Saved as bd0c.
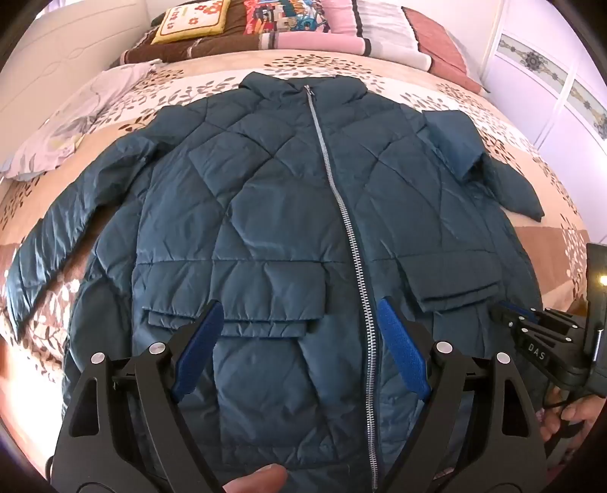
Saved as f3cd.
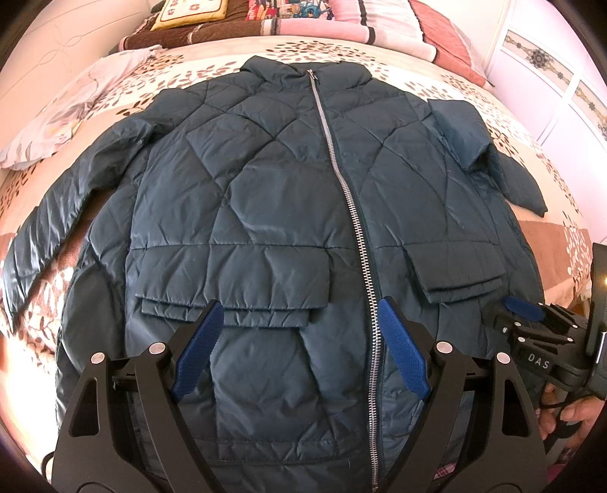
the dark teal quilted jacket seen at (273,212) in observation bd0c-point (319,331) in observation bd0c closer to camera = point (319,331) in observation bd0c
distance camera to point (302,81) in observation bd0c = 38.7 centimetres
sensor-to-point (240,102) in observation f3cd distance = 28.5 centimetres
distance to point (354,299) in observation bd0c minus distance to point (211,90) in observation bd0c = -25.2 centimetres
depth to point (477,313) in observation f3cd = 16.1 centimetres
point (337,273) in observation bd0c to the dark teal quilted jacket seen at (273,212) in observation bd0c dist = 7.7 centimetres
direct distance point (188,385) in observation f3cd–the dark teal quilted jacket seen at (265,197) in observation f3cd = 15.2 centimetres
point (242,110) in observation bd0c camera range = 31.9 centimetres
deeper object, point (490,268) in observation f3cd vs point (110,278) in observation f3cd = point (490,268) in observation f3cd
